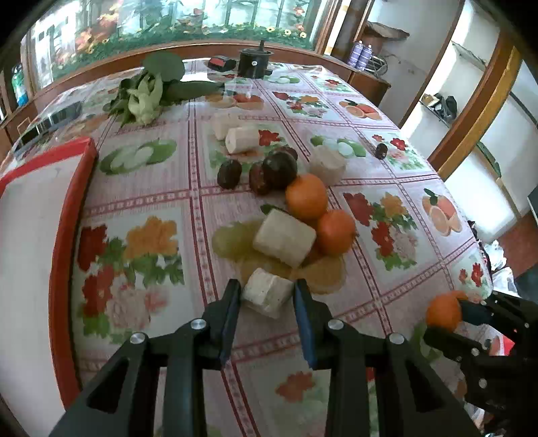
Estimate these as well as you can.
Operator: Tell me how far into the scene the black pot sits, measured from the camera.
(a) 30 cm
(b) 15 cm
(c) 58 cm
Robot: a
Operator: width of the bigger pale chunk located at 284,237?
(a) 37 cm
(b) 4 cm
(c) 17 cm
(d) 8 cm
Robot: b
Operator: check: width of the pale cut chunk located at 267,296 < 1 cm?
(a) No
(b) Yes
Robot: a
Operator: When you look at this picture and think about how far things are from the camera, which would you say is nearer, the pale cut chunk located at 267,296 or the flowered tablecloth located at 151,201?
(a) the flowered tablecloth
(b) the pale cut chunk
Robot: b
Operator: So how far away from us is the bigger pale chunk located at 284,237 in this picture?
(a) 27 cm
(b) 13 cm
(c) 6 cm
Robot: b
